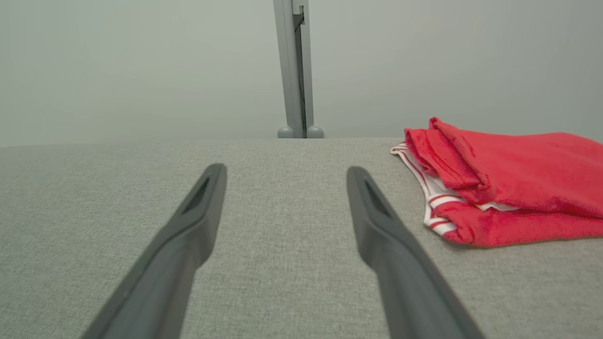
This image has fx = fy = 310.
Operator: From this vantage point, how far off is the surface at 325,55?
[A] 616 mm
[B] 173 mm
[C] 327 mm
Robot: [A] 616 mm
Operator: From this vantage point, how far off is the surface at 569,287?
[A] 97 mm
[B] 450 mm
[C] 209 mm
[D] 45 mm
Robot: [C] 209 mm
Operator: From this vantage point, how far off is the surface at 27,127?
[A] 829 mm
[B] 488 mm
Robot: [A] 829 mm
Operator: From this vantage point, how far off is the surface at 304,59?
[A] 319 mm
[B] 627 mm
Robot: [B] 627 mm
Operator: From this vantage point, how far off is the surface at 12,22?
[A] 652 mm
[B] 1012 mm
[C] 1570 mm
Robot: [A] 652 mm
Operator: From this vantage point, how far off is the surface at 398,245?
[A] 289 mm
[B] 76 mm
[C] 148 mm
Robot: [B] 76 mm
